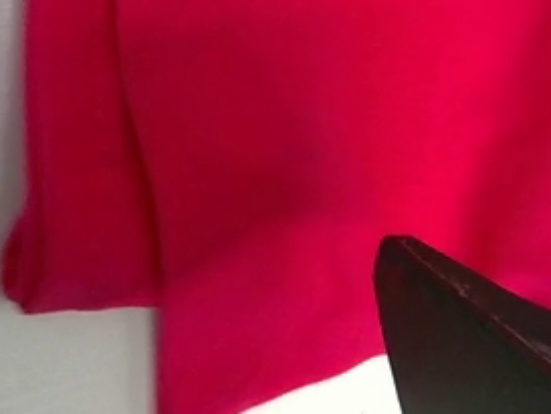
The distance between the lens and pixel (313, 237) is 18.9 centimetres.
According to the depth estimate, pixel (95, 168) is 15.3 centimetres from the camera.
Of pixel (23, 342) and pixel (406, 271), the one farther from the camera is pixel (23, 342).
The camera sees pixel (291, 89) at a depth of 17.0 centimetres.
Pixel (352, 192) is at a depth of 19.0 centimetres.
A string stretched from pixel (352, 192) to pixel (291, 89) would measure 3.3 centimetres.
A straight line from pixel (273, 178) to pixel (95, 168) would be 4.2 centimetres long.
